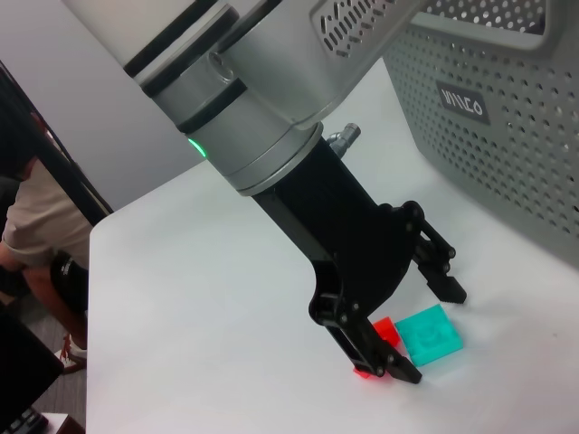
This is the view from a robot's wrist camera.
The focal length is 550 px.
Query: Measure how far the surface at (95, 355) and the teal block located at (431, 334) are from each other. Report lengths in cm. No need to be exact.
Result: 31 centimeters.
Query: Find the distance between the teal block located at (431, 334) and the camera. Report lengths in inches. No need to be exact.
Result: 13 inches.
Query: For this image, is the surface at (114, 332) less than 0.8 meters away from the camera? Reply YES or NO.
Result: YES.
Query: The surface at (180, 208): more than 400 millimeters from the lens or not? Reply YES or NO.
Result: YES.
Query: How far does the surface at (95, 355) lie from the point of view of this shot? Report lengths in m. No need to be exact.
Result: 0.49 meters.
